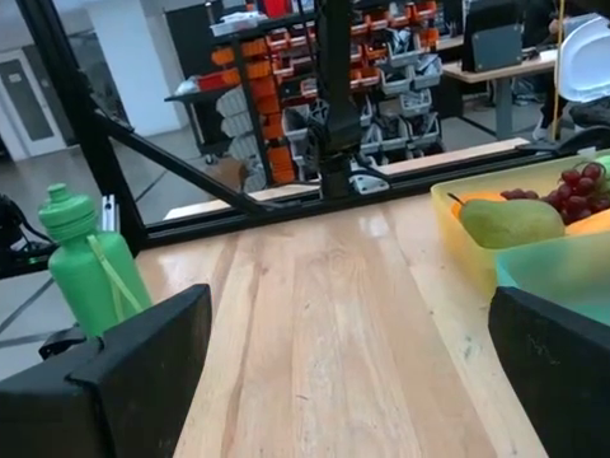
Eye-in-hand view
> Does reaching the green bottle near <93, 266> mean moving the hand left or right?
For the green bottle near <93, 266>, it's left.
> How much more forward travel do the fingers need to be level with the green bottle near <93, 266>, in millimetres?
Still 254 millimetres.
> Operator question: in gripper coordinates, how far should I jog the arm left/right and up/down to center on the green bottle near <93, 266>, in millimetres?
It's 214 millimetres to the left and 112 millimetres down in the gripper's frame.
